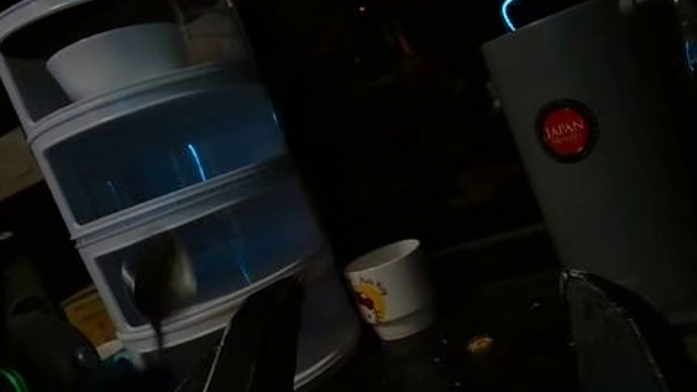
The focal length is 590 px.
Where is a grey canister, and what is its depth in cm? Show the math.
Location: (576, 79)
Endpoints: (535, 190), (676, 137)
Size in pixels = sqrt((676 - 535)**2 + (190 - 137)**2) = 151 px
Actual size ~ 10.8 cm
Depth = focal length * actual size / size in pixels = 590 * 10.8 / 151 = 42.2 cm
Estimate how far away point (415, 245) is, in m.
0.634
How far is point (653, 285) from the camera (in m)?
0.439
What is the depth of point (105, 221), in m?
0.503
